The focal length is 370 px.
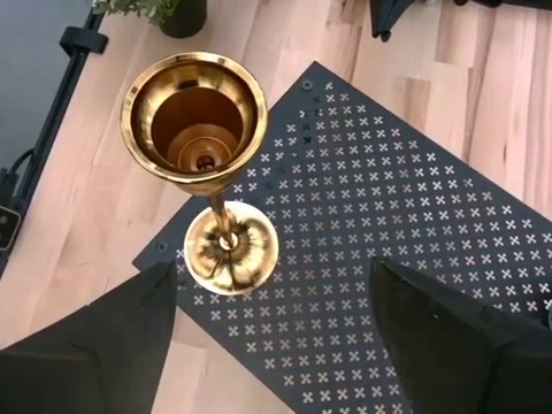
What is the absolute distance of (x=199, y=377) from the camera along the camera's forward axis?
36.9 cm

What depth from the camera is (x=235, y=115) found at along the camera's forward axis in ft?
0.30

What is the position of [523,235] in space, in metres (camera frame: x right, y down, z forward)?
(0.176, 0.020, 0.281)

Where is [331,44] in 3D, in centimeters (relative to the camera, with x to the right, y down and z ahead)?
(6.9, -20.4, 47.7)

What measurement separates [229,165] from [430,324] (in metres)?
0.05

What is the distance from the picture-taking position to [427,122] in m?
0.45

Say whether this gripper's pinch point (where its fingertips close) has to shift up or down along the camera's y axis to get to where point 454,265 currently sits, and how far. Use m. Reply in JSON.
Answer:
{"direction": "down", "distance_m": 0.022}

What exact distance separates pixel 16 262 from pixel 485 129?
557mm

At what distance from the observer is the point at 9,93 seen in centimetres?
135.6

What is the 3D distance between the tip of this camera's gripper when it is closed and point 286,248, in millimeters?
161

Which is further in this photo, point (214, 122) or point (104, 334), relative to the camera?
point (214, 122)

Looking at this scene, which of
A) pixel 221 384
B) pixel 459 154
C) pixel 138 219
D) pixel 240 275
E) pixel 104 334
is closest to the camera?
pixel 104 334

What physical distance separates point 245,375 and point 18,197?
322mm

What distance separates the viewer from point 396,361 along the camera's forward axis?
95 mm

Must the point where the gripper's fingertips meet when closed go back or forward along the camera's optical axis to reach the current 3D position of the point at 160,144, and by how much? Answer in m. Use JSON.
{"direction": "back", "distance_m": 0.021}

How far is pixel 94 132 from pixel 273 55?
9.45 inches

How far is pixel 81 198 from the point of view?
0.41 m

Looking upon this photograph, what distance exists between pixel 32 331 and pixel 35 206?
0.459ft

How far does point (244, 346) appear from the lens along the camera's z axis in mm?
251

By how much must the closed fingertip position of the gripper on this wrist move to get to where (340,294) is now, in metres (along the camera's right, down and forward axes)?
(0.045, 0.042, 0.155)

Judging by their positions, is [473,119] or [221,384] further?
[473,119]

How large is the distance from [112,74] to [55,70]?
1.20 meters

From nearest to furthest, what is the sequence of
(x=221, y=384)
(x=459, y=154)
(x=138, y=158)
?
(x=138, y=158), (x=221, y=384), (x=459, y=154)

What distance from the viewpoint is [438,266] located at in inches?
10.76

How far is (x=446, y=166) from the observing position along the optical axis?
0.960ft

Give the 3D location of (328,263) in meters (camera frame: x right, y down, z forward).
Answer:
(0.036, 0.040, 0.269)

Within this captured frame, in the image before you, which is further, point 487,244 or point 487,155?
point 487,155
